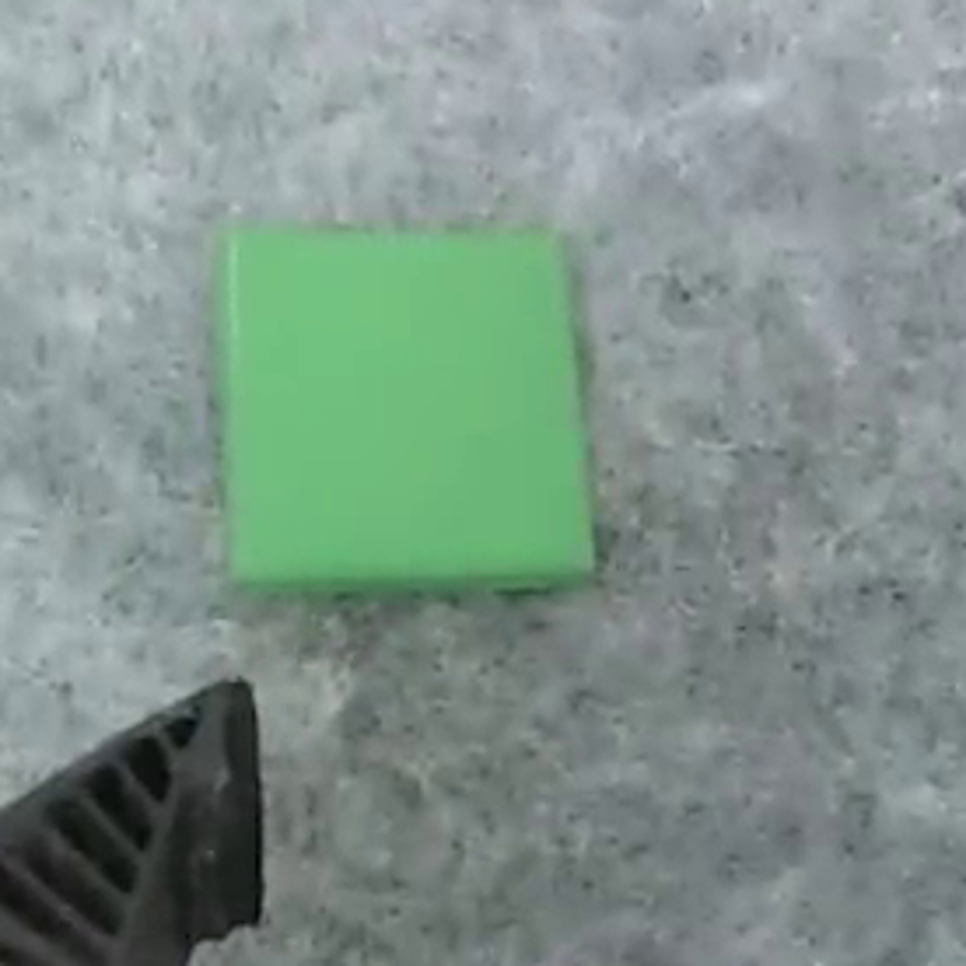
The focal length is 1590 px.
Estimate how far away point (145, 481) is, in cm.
16.0
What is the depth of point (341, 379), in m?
0.16
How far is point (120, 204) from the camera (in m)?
0.17
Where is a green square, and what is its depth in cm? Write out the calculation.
Pixel: (404, 407)
Opposite edges: (222, 407), (582, 407)
Size in the image = 582 - 222 = 360 px
Real size ≈ 3.7 cm
Distance from the camera = focal length · real size / size in the image = 1590 · 3.7 / 360 = 16.3 cm
